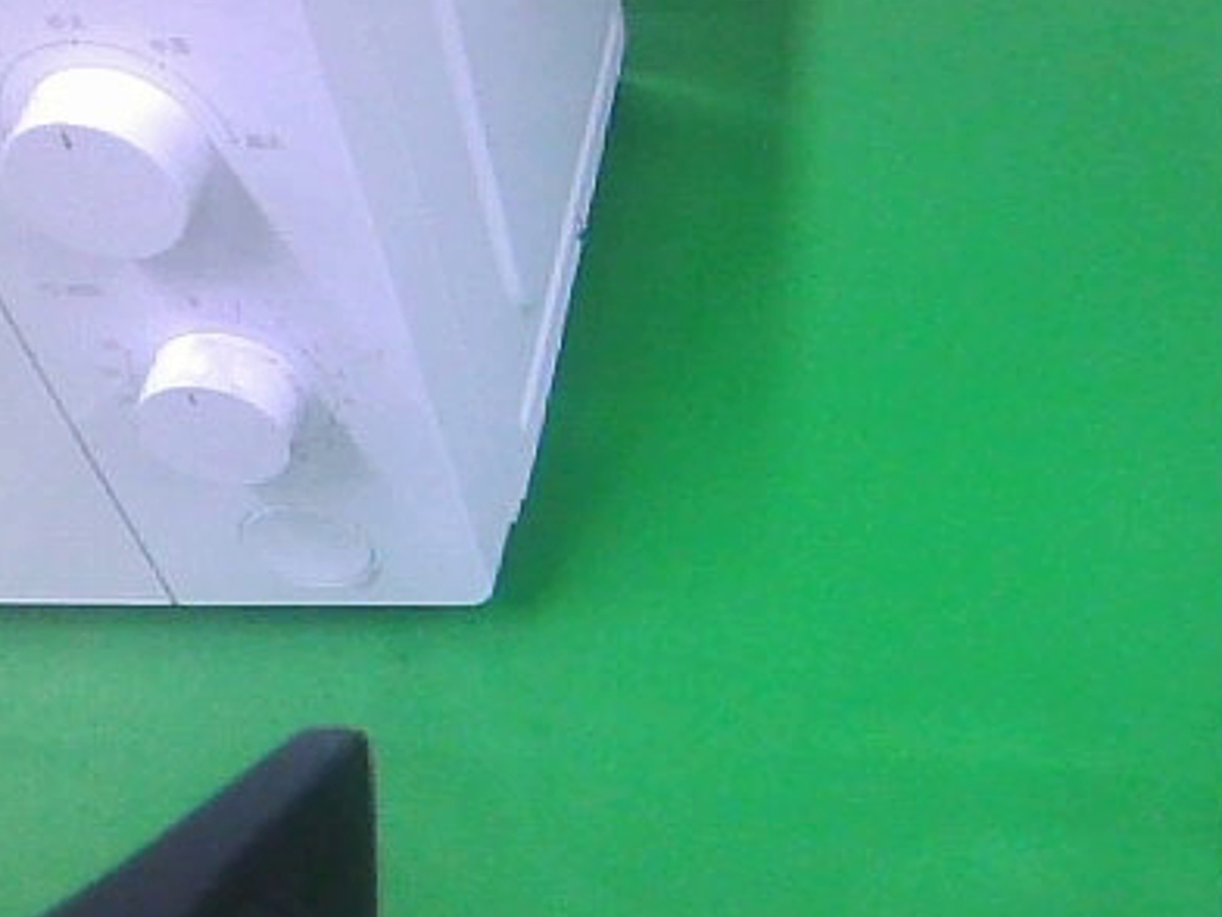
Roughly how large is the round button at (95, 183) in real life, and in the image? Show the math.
True span ≈ 3.8 cm
Edge pixels: (65, 245), (148, 81)
Span in pixels = √((148 - 65)² + (245 - 81)²) = 184 px
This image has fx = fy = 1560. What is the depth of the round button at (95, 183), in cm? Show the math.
Depth = focal length × true span / span in pixels = 1560 × 3.8 / 184 = 32.2 cm
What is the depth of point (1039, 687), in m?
0.424
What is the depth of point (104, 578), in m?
0.433
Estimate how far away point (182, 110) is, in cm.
31.3
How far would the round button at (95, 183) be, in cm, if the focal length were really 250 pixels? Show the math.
Depth = focal length × true span / span in pixels = 250 × 3.8 / 184 = 5.2 cm
